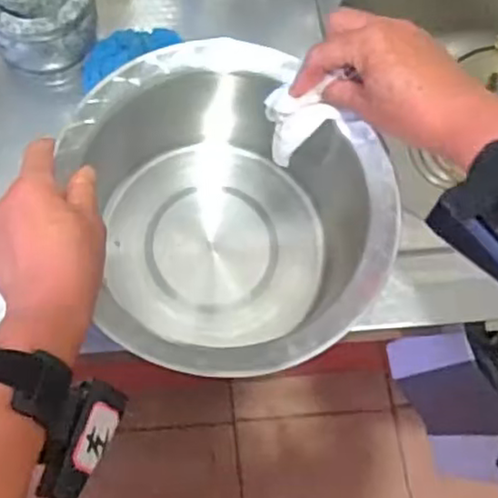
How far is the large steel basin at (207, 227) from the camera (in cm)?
54.0
